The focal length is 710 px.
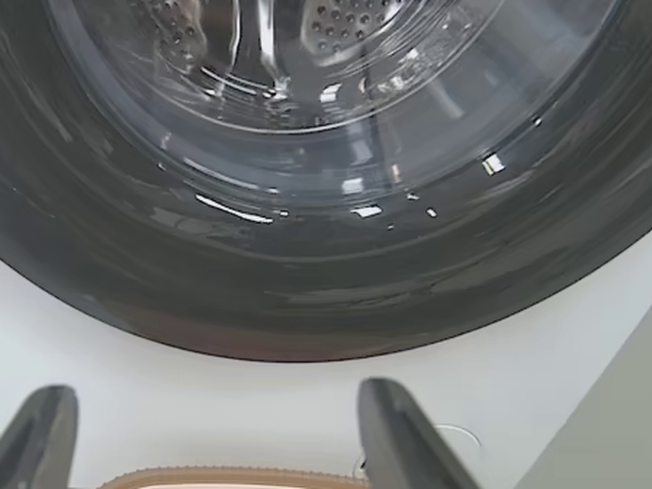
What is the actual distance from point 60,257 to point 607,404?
74.4cm

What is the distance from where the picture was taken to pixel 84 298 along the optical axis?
41.0 centimetres

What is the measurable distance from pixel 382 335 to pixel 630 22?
22.0 cm

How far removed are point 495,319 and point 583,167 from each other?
11.2 centimetres

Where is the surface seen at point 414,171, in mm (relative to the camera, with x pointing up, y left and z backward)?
(43, -51, -440)

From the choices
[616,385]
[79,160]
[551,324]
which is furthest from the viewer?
[616,385]

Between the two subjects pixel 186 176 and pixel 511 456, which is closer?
pixel 186 176

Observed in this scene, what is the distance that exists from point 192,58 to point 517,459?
1.466 feet

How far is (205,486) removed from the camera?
0.48 m

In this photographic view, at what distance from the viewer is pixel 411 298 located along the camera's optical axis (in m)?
0.45

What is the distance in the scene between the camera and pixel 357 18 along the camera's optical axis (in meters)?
0.41

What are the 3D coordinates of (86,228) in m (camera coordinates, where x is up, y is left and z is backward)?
(0.009, 0.135, -0.387)

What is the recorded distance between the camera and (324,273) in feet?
1.43

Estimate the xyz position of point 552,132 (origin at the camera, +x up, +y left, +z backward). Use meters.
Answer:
(0.061, -0.123, -0.417)

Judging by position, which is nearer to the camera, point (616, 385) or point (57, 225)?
point (57, 225)

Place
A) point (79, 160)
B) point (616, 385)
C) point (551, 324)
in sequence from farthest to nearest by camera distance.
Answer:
point (616, 385) > point (551, 324) > point (79, 160)

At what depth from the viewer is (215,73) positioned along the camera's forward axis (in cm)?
41.5

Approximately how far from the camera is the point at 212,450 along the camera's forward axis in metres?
0.56

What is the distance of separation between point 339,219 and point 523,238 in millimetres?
109

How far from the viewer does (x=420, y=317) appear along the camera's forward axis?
458 millimetres

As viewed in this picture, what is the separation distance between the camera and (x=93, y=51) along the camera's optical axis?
14.76 inches

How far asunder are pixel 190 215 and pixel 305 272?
0.08 meters
